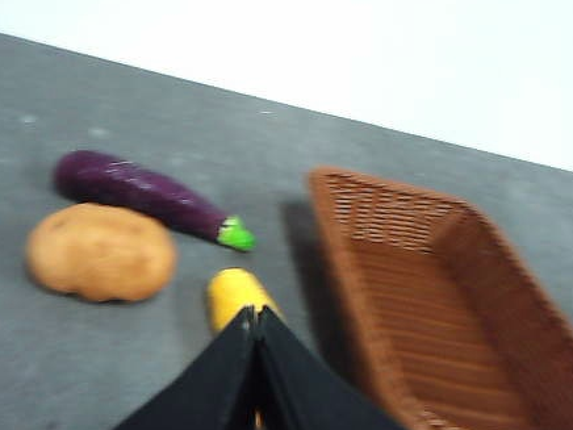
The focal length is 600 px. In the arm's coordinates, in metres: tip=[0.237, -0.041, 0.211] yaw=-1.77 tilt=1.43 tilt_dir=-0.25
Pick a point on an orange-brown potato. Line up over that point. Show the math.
Orange-brown potato: at (92, 250)
Spot straight below the gripper: below the picture
Gap right in the picture ≈ -0.057 m
Gap up in the picture ≈ 0.205 m
Picture right, in the arm's axes = (cos(yaw), sin(yaw)) = (cos(-1.77), sin(-1.77)) = (-0.198, -0.980)
Picture up, in the arm's axes = (-sin(yaw), cos(yaw)) = (0.980, -0.198)
Move = gap right × picture right + gap up × picture up = -0.057 × (-0.198, -0.980) + 0.205 × (0.980, -0.198) = (0.212, 0.015) m
New position = tip + move = (0.237, -0.041) + (0.212, 0.015) = (0.449, -0.026) m
Distance to move = √(0.212² + 0.015²) = 0.213 m
Lined up already (within 0.02 m)? 0.213 ≥ 0.02, so no
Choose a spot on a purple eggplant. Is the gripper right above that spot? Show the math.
Purple eggplant: at (90, 176)
Spot straight below the gripper: below the picture
Gap right in the picture ≈ -0.083 m
Gap up in the picture ≈ 0.317 m
Picture right, in the arm's axes = (cos(yaw), sin(yaw)) = (cos(-1.77), sin(-1.77)) = (-0.198, -0.980)
Picture up, in the arm's axes = (-sin(yaw), cos(yaw)) = (0.980, -0.198)
Move = gap right × picture right + gap up × picture up = -0.083 × (-0.198, -0.980) + 0.317 × (0.980, -0.198) = (0.327, 0.019) m
New position = tip + move = (0.237, -0.041) + (0.327, 0.019) = (0.564, -0.022) m
Distance to move = √(0.327² + 0.019²) = 0.328 m
Lined up (within 0.02 m)? 0.328 ≥ 0.02, so no
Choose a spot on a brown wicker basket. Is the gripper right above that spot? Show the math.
Brown wicker basket: at (465, 349)
Spot straight below the gripper: below the picture
Gap right in the picture ≈ 0.245 m
Gap up in the picture ≈ 0.268 m
Picture right, in the arm's axes = (cos(yaw), sin(yaw)) = (cos(-1.77), sin(-1.77)) = (-0.198, -0.980)
Picture up, in the arm's axes = (-sin(yaw), cos(yaw)) = (0.980, -0.198)
Move = gap right × picture right + gap up × picture up = 0.245 × (-0.198, -0.980) + 0.268 × (0.980, -0.198) = (0.214, -0.293) m
New position = tip + move = (0.237, -0.041) + (0.214, -0.293) = (0.451, -0.334) m
Distance to move = √(0.214² + (-0.293)²) = 0.363 m
Lined up (within 0.02 m)? 0.363 ≥ 0.02, so no
